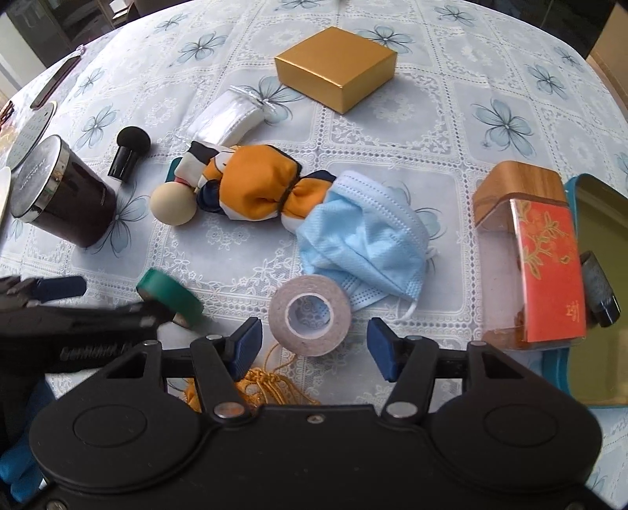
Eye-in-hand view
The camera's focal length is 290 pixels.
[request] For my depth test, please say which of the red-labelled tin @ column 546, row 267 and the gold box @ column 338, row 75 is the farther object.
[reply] The gold box.
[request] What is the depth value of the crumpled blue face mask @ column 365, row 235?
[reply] 7.0 in.
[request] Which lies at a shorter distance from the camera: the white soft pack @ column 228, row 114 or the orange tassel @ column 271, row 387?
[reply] The orange tassel.
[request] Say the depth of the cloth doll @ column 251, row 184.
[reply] 7.3 in.
